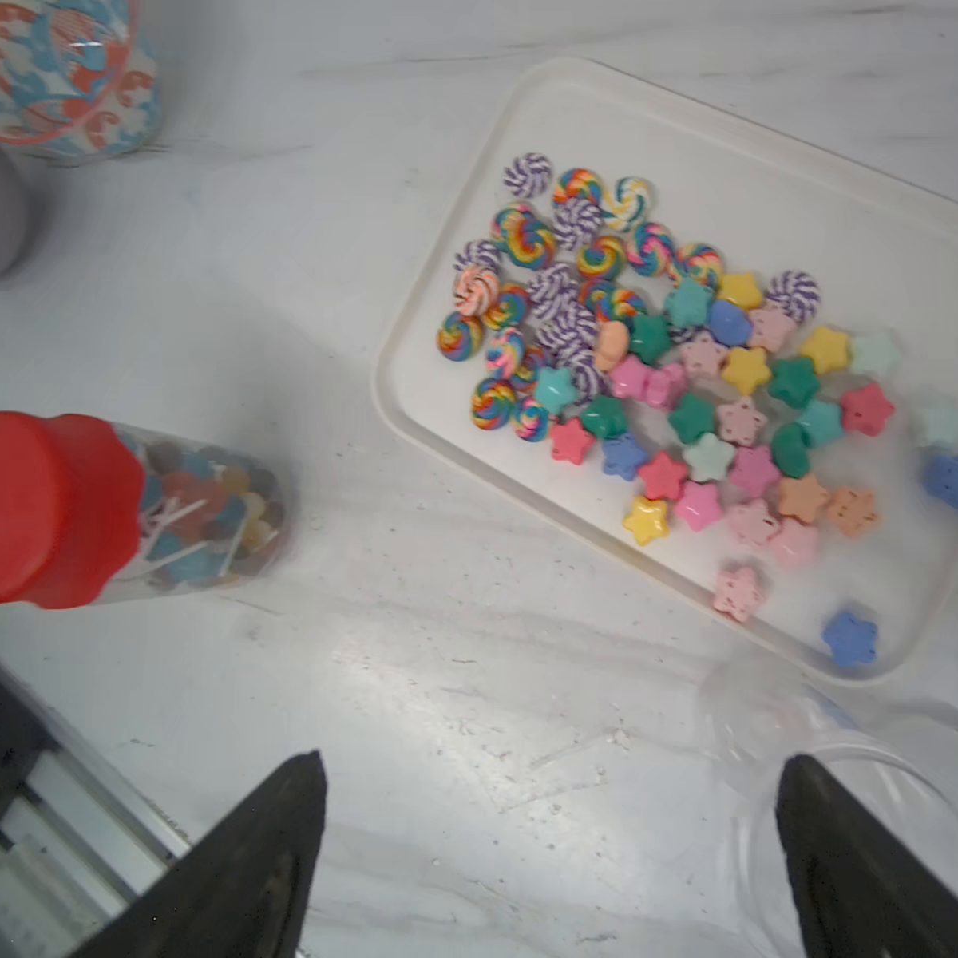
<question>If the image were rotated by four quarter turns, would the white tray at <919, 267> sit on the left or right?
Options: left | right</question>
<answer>right</answer>
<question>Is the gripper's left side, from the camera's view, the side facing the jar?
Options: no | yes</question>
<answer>yes</answer>
